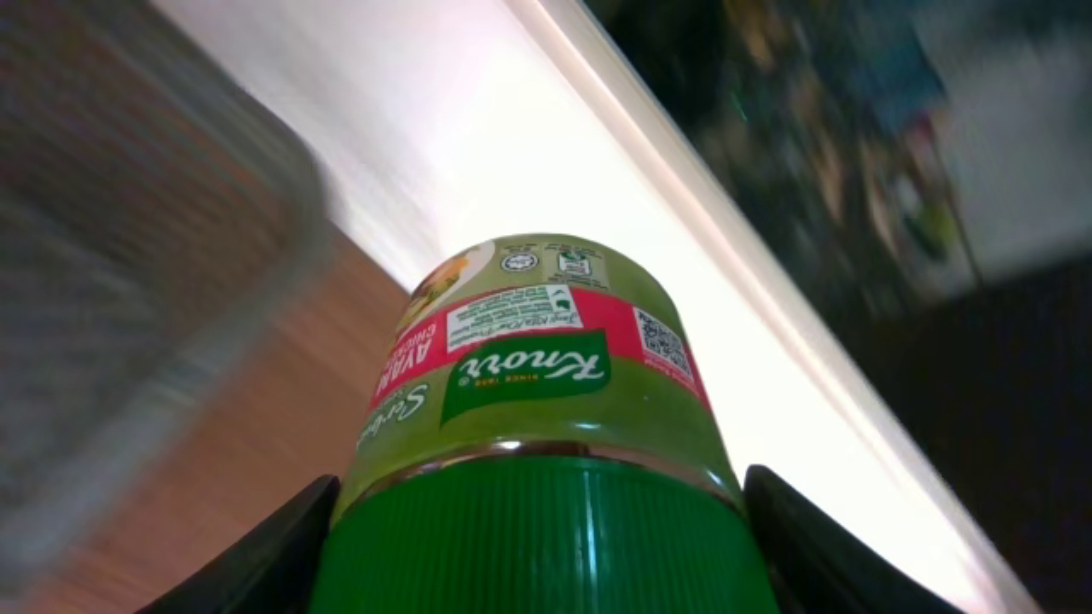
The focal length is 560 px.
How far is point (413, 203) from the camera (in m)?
0.61
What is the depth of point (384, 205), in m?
0.63
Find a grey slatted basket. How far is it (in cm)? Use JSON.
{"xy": [164, 237], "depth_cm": 53.9}
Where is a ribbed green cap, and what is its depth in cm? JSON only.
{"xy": [509, 534], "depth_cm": 6.5}
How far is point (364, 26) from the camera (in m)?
0.50
